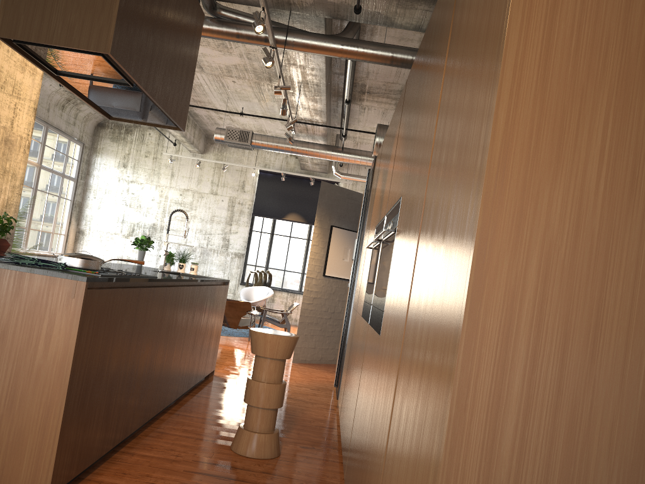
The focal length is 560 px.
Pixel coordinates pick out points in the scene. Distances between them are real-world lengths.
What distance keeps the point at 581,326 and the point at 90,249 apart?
1736 cm

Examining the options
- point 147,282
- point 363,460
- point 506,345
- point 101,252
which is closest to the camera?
point 506,345

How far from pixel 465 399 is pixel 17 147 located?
7212 mm

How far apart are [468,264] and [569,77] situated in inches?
20.2

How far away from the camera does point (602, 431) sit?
132cm

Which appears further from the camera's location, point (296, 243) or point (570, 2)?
point (296, 243)

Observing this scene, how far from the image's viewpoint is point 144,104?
4156mm

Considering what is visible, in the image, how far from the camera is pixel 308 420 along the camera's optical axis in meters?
5.75

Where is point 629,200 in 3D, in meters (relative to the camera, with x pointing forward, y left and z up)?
(1.34, -0.74, 0.14)

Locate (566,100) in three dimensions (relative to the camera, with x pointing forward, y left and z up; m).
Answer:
(1.35, -0.59, 0.39)

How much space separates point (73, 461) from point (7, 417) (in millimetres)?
468

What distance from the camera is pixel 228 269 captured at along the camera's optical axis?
16.8 meters

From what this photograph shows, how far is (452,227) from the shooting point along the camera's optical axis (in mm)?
1625

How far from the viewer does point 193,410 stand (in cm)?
543

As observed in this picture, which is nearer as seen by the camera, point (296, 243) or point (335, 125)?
point (335, 125)

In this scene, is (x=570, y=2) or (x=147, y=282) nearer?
(x=570, y=2)

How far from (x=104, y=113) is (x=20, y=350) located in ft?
7.77

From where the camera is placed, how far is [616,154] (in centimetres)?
134

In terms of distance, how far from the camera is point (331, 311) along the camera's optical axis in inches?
389

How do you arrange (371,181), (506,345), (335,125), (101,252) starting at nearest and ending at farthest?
(506,345), (371,181), (335,125), (101,252)

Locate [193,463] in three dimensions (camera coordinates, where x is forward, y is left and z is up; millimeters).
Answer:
(4013, 930, -1462)

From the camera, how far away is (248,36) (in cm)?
693

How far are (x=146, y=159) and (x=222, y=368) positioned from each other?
1094 centimetres
